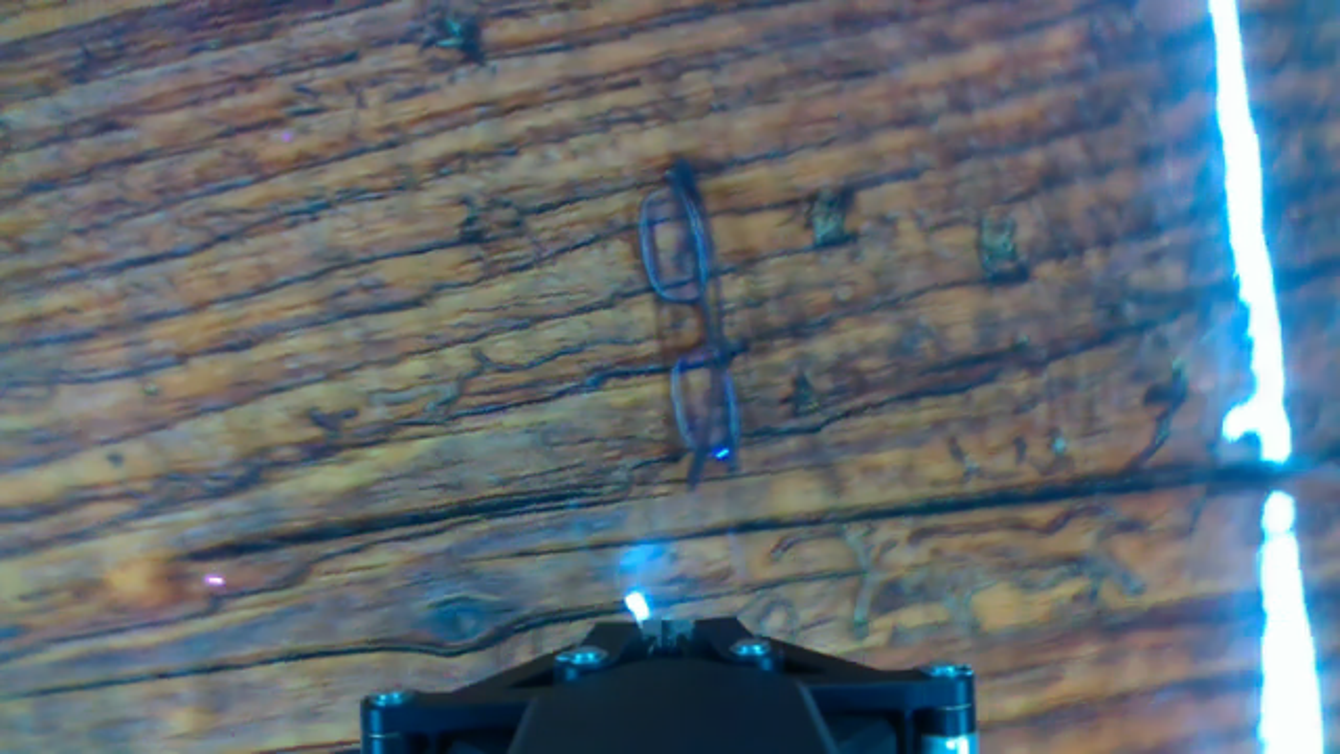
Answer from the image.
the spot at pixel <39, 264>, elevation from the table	0.0 centimetres
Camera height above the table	41.0 centimetres
